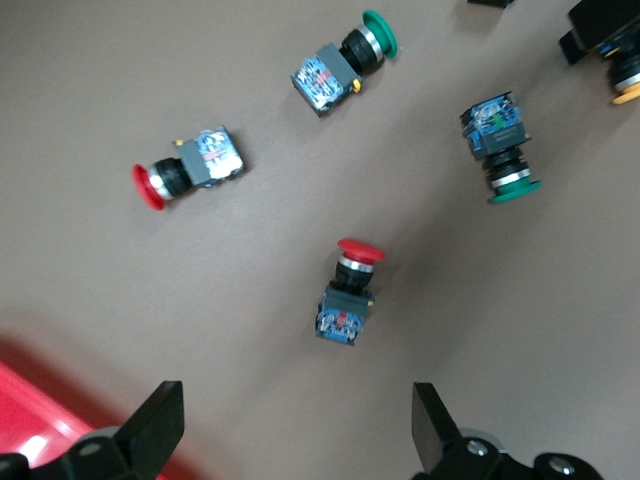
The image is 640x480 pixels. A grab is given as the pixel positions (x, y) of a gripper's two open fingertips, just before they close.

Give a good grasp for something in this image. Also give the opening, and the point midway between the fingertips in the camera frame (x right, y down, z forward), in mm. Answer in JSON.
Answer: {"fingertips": [[313, 279], [384, 300]], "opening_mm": 61, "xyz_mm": [22, 37, 317]}

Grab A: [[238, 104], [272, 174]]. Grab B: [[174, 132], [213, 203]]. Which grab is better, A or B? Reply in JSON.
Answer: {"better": "B", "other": "misses"}

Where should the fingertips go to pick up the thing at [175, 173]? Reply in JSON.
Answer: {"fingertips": [[176, 132], [210, 202]]}

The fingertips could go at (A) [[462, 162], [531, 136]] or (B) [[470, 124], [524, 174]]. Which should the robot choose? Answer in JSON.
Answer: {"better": "A", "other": "too_narrow"}

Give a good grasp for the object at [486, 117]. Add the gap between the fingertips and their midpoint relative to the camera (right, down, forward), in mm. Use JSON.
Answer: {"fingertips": [[459, 170], [538, 137]], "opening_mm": 70, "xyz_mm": [143, -73, 312]}

